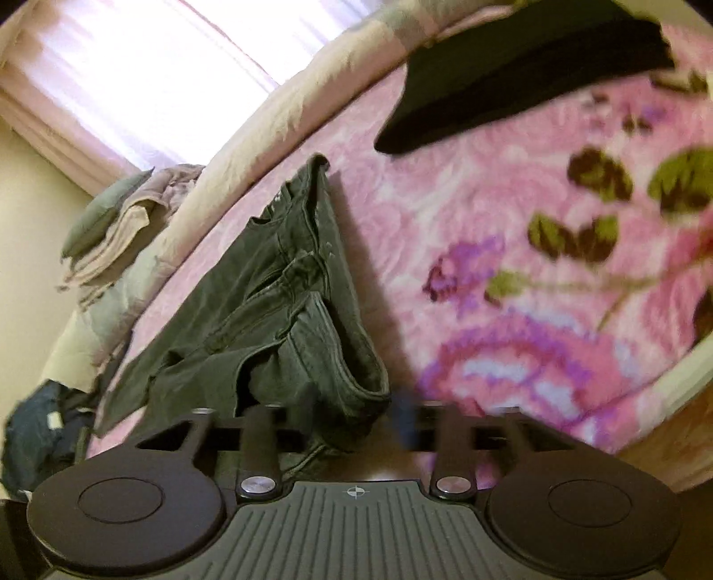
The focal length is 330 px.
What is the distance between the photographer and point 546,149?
199mm

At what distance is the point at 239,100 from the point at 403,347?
1.995 meters

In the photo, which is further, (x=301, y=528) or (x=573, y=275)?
(x=573, y=275)

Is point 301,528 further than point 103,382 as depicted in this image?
No

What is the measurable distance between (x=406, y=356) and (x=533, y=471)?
0.457 ft

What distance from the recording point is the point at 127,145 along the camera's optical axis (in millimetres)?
1621

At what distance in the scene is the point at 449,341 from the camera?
182mm

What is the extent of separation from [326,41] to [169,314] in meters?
1.721

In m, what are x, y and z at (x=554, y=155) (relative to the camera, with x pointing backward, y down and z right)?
(-0.191, -0.113, 0.144)

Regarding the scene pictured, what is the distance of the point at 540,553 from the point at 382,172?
366 millimetres

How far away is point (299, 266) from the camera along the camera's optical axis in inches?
11.10

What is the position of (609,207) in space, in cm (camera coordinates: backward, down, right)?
(-14.5, -6.1, 14.7)

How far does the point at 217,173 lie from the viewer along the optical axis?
2.504 ft

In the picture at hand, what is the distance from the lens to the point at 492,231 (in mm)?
200

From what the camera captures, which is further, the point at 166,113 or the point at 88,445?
the point at 166,113

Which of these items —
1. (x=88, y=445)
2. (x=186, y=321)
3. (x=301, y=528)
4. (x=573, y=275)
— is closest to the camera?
(x=301, y=528)

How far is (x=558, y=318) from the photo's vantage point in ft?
0.464

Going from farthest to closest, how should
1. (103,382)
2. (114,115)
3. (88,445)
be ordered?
(114,115) > (103,382) > (88,445)

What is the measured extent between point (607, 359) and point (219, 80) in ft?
6.934

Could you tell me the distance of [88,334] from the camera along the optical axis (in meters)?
1.100

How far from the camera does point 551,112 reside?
8.37 inches

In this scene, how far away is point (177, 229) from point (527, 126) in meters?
0.880

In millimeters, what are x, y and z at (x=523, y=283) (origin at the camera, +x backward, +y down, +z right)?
(-166, -16, 92)
